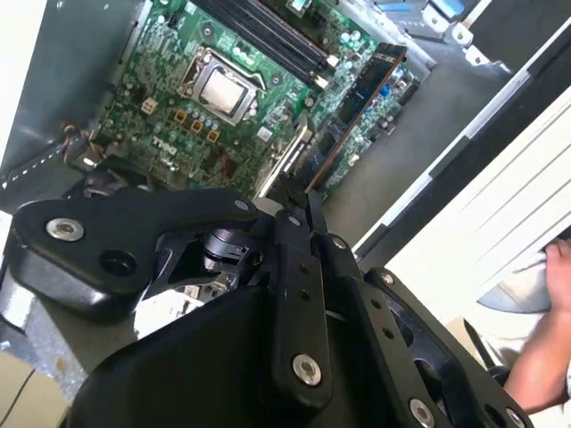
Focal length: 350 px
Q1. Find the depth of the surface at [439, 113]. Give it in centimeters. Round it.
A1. Around 29 centimeters.

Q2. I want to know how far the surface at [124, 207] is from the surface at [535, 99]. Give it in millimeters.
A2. About 227 millimeters.

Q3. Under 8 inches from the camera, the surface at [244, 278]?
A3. Yes.

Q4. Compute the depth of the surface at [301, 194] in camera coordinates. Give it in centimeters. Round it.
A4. I'd estimate 15 centimeters.

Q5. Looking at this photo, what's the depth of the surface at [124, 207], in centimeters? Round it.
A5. Close to 8 centimeters.

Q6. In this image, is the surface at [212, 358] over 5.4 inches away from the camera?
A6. No.

